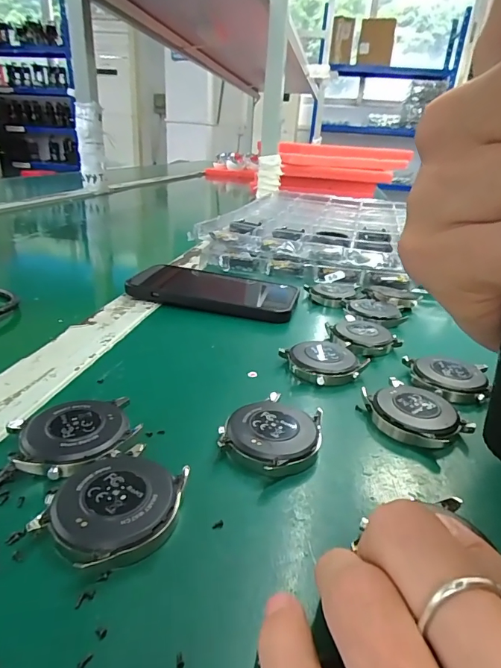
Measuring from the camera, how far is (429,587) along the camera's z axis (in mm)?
81

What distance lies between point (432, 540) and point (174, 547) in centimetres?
9.5

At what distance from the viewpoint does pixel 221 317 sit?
13.57 inches

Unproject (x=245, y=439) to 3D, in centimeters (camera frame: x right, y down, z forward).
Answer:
(-0.2, 4.8, 19.0)

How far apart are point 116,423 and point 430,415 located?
0.514ft

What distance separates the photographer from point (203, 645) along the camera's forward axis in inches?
4.76

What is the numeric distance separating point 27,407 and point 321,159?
1048 millimetres

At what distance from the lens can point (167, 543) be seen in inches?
5.88

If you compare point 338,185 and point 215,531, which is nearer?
point 215,531

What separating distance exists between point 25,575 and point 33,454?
0.162 ft

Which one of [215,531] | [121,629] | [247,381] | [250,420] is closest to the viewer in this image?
[121,629]

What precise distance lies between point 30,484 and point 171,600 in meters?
0.078

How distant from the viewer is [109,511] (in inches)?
5.83

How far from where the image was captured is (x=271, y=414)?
208mm

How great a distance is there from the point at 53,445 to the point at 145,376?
0.083 m

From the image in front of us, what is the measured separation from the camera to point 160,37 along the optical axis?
1.268 metres

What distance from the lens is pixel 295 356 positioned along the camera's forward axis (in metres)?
0.269

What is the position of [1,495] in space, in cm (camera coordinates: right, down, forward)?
(-9.7, 6.3, 16.4)

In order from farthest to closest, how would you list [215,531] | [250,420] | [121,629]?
[250,420] → [215,531] → [121,629]

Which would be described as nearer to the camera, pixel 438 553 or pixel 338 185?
pixel 438 553

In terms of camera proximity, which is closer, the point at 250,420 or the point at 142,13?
the point at 250,420

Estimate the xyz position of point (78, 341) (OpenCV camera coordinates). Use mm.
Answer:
(-118, 5, 289)

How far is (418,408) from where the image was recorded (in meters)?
0.222
